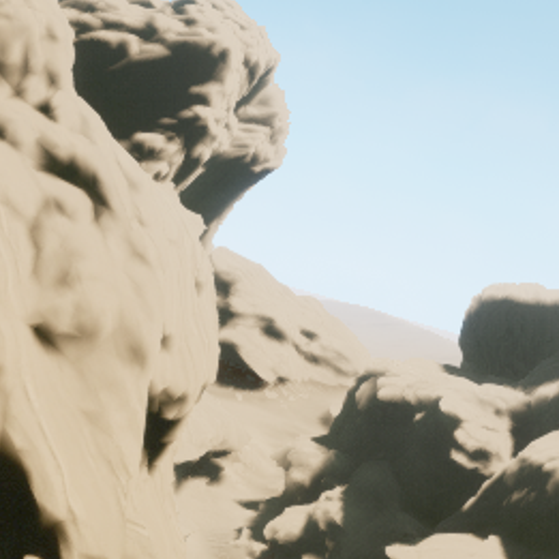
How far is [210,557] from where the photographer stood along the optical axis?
220 feet

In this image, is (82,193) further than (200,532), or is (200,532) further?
(200,532)

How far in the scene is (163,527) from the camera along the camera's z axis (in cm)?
3207

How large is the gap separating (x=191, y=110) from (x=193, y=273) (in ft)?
60.6

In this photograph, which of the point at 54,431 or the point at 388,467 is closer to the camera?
the point at 54,431

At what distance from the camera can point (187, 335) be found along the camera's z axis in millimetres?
34446

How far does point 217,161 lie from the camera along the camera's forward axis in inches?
2325

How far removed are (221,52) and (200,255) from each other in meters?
21.7

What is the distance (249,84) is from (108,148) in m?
29.5

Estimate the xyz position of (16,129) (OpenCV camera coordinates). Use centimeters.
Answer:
(-1151, -685, 3082)

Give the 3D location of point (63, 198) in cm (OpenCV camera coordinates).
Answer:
(-903, -370, 2989)

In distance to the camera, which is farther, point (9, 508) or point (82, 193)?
point (82, 193)

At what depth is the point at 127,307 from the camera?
28.9 metres

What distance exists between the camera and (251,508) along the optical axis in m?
81.8

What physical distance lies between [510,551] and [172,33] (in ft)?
149

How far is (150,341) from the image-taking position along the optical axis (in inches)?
1131

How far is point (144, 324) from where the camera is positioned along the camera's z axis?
2895 cm

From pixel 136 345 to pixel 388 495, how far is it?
45054 millimetres

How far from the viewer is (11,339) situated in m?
25.2

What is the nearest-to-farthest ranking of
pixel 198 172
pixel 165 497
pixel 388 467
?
pixel 165 497, pixel 198 172, pixel 388 467

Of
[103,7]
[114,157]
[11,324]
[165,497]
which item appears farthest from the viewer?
[103,7]

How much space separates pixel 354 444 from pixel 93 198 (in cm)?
5260

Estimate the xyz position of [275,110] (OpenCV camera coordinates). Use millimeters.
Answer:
(-310, -16778, 65314)
